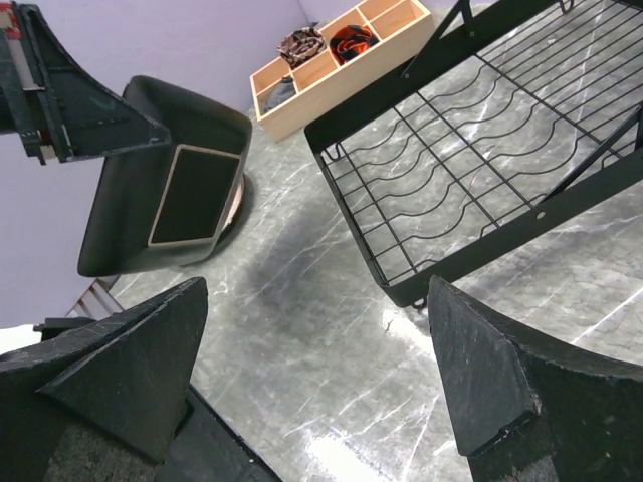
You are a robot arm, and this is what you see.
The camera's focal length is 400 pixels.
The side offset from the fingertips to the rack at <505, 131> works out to 209 mm right.
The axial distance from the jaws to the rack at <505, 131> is 313 mm.
